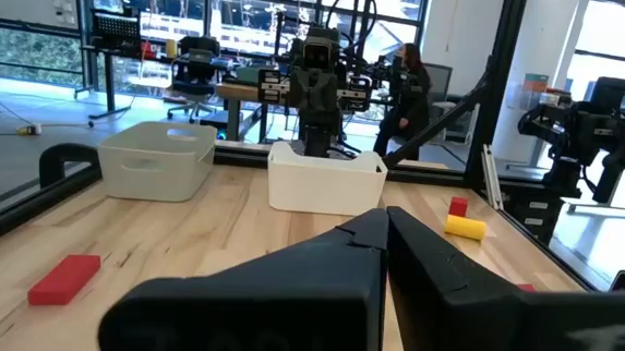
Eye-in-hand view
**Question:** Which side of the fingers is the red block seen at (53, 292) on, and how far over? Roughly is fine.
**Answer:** 0.29 m to the left.

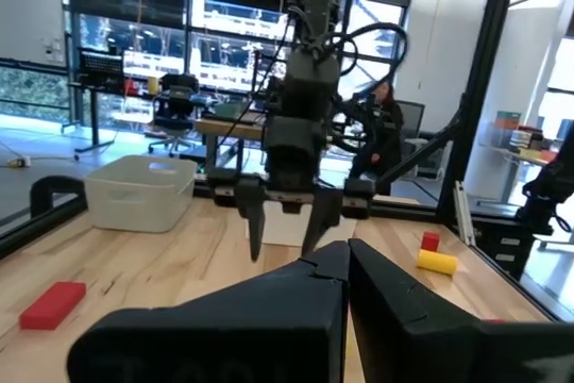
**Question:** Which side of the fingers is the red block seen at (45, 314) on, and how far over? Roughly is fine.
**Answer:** 0.28 m to the left.

